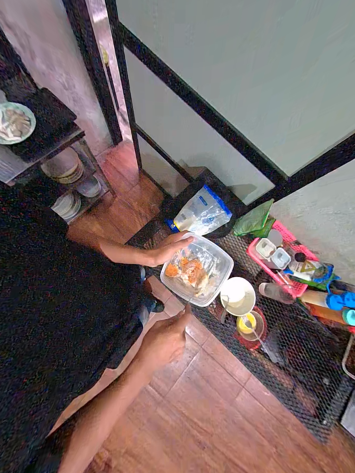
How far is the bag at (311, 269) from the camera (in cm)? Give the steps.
Edges: (288, 265), (332, 274)
Physical size: about 21.3 cm
Size in the image = sqrt((332 - 288)^2 + (274 - 265)^2) = 45 px
Focal length: about 150 px
Depth = focal length * physical size / size in the image = 150 * 21.3 / 45 = 71.0 cm
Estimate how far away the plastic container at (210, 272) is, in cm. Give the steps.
Edges: (215, 244), (179, 297)
Physical size: about 18.3 cm
Size in the image = sqrt((215 - 179)^2 + (297 - 244)^2) = 64 px
Depth = focal length * physical size / size in the image = 150 * 18.3 / 64 = 42.9 cm
